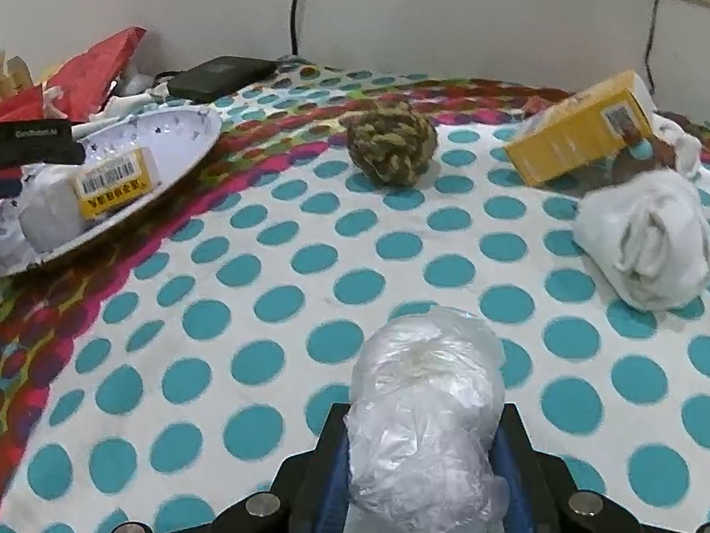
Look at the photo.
How wide is the brownish scrubber ball, so I know how far to open the claw (mm)? Answer in JSON. Answer: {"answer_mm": 53}
So how far away from us is the brownish scrubber ball in this picture (mm)? Answer in JSON. Answer: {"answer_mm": 245}
How far away does the yellow carton @ (592, 125) sit from the point where this was shot (mm)? Answer in JSON. Answer: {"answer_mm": 222}
